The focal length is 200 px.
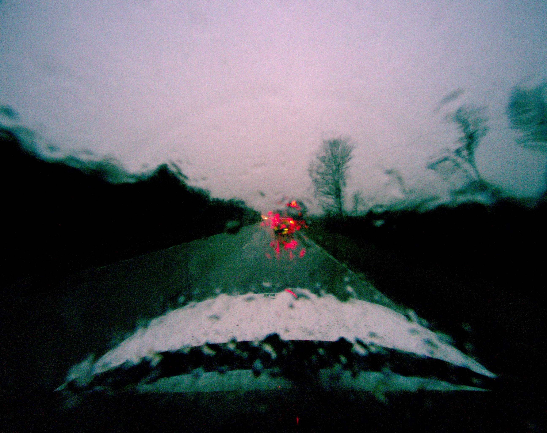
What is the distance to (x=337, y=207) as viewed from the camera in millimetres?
34668

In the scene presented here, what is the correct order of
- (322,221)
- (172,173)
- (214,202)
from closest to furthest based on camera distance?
(172,173) → (322,221) → (214,202)

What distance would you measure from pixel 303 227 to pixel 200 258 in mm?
20583

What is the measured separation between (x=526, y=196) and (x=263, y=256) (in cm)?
1423

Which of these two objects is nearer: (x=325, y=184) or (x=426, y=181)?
(x=426, y=181)

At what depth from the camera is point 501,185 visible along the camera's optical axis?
11552 millimetres

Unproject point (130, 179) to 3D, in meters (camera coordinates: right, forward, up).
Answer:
(-10.82, 15.04, 2.56)

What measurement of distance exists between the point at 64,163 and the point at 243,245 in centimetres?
971

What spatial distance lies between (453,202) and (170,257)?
2139 cm

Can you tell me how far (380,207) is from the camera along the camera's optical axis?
15418mm

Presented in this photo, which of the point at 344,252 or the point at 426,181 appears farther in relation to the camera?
the point at 426,181

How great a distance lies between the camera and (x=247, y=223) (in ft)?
143

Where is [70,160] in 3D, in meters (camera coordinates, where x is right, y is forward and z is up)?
(-10.55, 10.45, 2.78)

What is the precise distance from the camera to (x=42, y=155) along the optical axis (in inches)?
368

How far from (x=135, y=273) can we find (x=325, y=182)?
31926 mm

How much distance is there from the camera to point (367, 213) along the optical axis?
16.2 meters

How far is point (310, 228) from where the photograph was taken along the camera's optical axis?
2326cm

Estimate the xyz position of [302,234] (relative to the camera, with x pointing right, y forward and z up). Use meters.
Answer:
(2.22, 17.91, -1.62)

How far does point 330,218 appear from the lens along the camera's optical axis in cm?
2990

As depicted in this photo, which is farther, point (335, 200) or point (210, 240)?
point (335, 200)

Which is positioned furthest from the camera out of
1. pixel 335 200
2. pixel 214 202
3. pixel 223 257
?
pixel 214 202

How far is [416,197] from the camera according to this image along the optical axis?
11.3m

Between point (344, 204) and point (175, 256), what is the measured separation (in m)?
30.0
